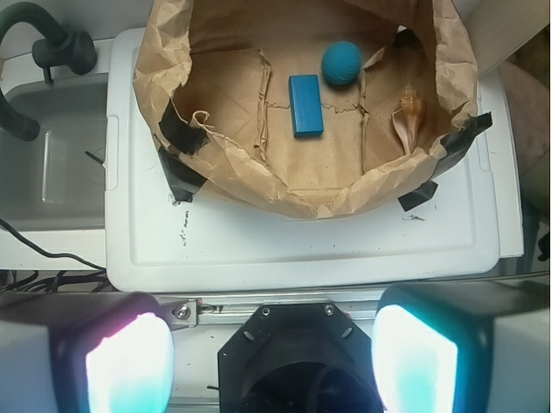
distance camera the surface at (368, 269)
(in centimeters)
about 28.8 centimeters
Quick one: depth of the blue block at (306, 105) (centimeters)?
about 29.0 centimeters
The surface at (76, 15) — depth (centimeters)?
about 29.4 centimeters
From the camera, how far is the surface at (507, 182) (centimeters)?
about 29.3 centimeters
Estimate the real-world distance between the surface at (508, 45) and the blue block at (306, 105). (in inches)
about 8.2 inches
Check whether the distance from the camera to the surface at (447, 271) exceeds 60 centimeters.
no
